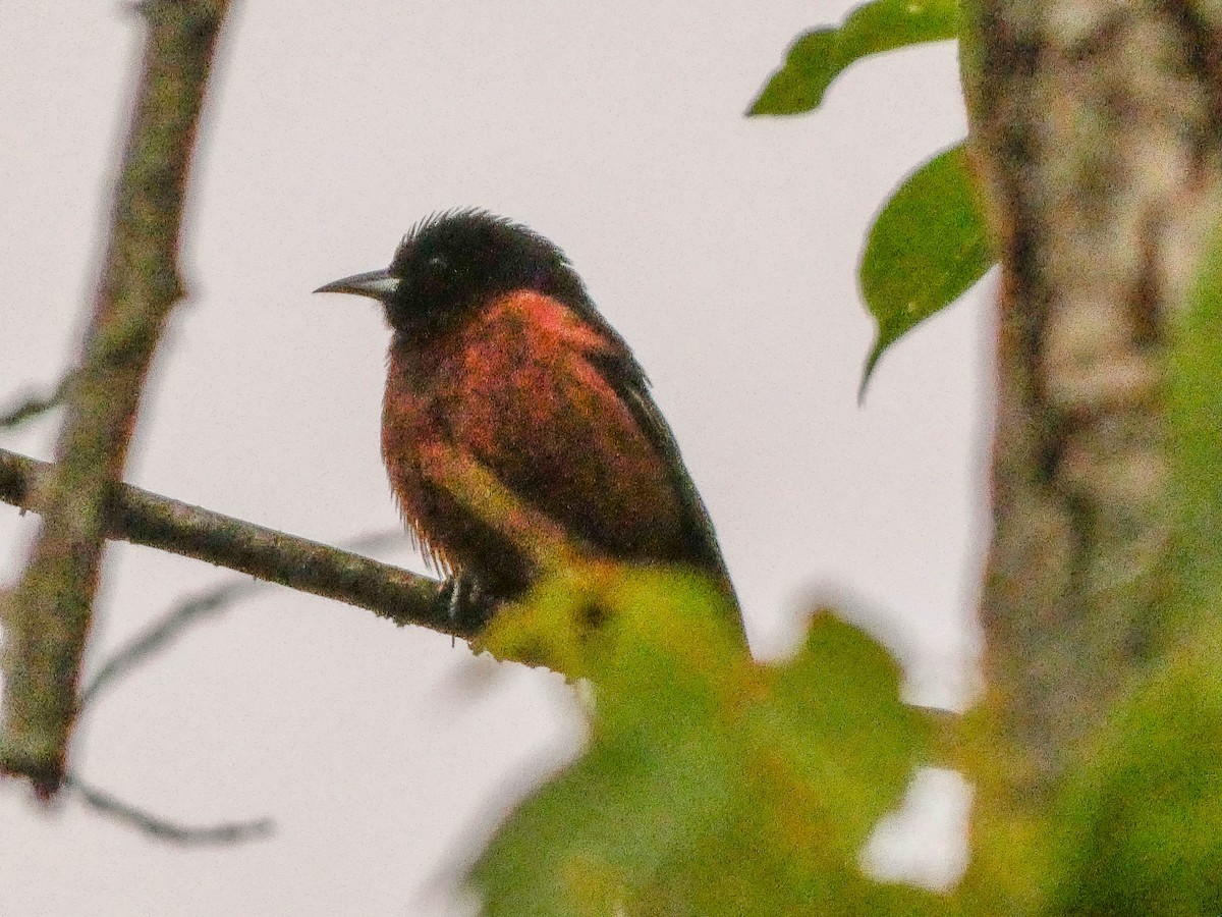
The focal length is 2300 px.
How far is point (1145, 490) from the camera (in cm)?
19.9
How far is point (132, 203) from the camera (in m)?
0.223
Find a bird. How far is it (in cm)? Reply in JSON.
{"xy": [520, 410], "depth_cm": 40.4}
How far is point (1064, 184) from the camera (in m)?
0.208
